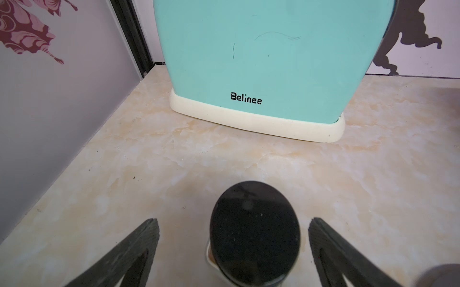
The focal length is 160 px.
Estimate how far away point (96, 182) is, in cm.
19.9
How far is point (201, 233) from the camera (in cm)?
16.4
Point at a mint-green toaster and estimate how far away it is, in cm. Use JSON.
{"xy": [261, 62], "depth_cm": 17.4}
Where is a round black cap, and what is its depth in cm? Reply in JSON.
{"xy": [254, 231], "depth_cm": 7.3}
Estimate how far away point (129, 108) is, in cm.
28.9
